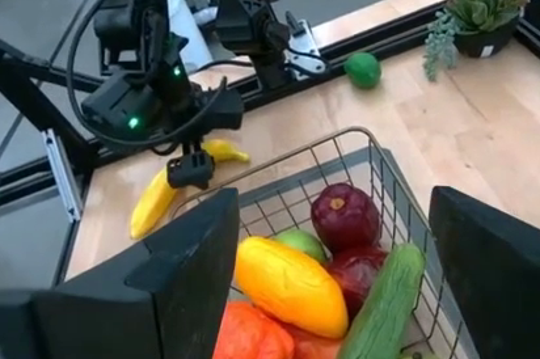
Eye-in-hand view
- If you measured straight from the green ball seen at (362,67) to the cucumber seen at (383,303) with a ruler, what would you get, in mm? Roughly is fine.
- 388 millimeters.
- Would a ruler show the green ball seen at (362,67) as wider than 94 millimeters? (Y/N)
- N.
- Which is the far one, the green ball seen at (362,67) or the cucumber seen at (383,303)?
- The green ball.
